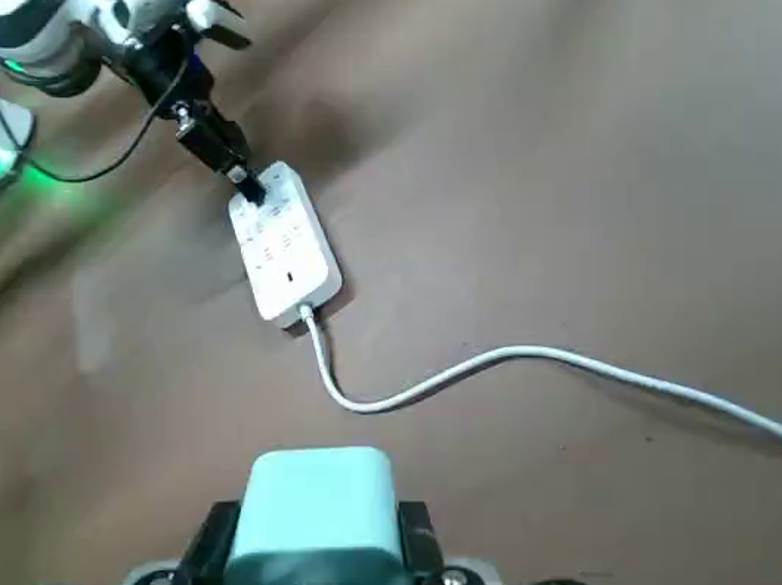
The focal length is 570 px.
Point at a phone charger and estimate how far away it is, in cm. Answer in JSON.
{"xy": [320, 535], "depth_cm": 12.7}
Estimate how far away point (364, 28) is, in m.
0.680
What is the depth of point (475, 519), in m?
0.434
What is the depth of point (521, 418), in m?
0.440
